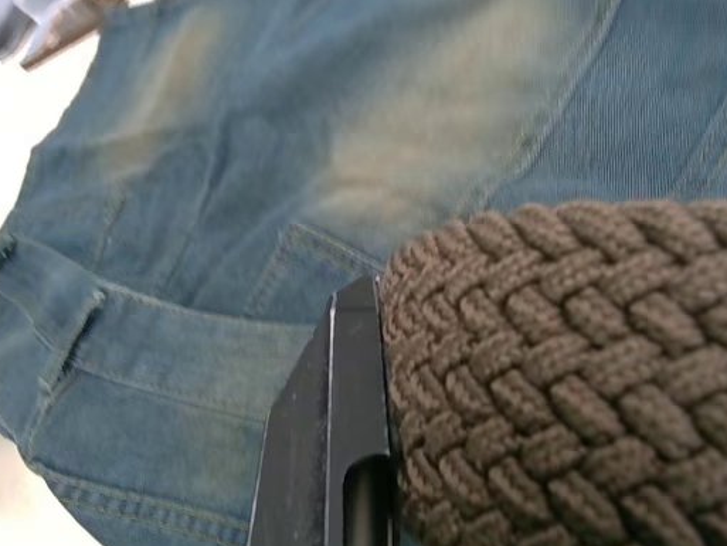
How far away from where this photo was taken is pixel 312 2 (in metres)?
0.34

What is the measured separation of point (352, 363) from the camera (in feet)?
0.24

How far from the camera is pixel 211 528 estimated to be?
197 mm

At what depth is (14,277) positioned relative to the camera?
355mm

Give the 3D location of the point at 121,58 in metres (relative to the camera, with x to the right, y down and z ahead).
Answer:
(-0.199, -0.176, 0.462)

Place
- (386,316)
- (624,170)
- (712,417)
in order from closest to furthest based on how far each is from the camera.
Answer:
(712,417) → (386,316) → (624,170)

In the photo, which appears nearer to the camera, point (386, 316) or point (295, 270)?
point (386, 316)

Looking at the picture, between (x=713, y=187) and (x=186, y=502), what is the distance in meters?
0.21

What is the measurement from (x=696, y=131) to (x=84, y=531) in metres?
0.28

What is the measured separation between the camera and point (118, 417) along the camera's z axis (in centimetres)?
24.3

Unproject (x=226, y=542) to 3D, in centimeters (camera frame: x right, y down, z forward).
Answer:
(-4.8, 9.4, 19.2)

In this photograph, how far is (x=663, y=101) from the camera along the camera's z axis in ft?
0.64

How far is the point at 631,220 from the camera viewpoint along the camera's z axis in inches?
2.58

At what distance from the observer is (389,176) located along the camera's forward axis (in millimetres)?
244

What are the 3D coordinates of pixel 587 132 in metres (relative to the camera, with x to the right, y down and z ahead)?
(0.084, -0.053, 0.208)

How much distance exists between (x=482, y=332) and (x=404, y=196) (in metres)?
0.17

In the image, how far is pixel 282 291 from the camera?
0.762 feet

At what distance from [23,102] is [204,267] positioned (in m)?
0.42

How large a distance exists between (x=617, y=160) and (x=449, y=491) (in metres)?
0.17

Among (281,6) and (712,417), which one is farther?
(281,6)

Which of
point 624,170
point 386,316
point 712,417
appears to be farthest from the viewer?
point 624,170

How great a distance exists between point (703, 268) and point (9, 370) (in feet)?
1.09
